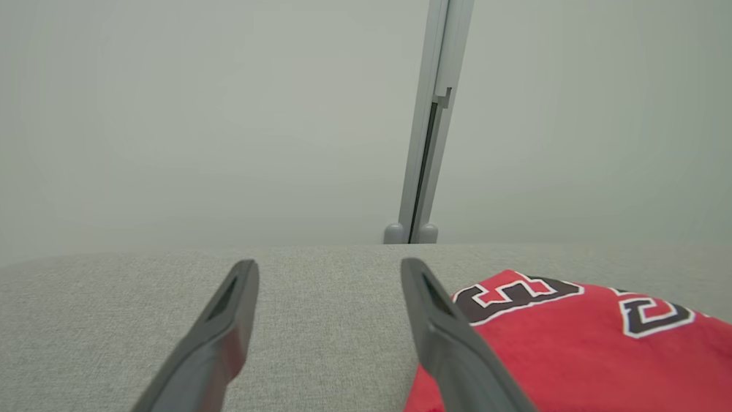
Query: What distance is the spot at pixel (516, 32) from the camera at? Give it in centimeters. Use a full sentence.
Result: Relative to the camera, the spot at pixel (516, 32) sits at a depth of 64.3 centimeters.
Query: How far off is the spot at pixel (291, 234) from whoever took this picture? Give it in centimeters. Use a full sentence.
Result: The estimated depth of the spot at pixel (291, 234) from the camera is 73.3 centimeters.
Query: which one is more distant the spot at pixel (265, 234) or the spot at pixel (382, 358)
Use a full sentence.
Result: Ranking the spot at pixel (265, 234) and the spot at pixel (382, 358) by depth, the farther comes out as the spot at pixel (265, 234).
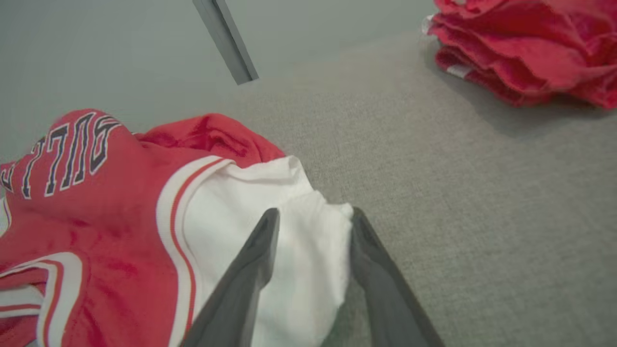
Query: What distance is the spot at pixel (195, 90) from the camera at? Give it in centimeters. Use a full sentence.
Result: Relative to the camera, the spot at pixel (195, 90) sits at a depth of 66.1 centimeters.
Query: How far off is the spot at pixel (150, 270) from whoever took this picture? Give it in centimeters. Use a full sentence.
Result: The estimated depth of the spot at pixel (150, 270) from the camera is 14.3 centimeters.
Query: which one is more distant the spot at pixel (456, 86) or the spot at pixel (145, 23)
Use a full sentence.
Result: Ranking the spot at pixel (456, 86) and the spot at pixel (145, 23) by depth, the farther comes out as the spot at pixel (145, 23).
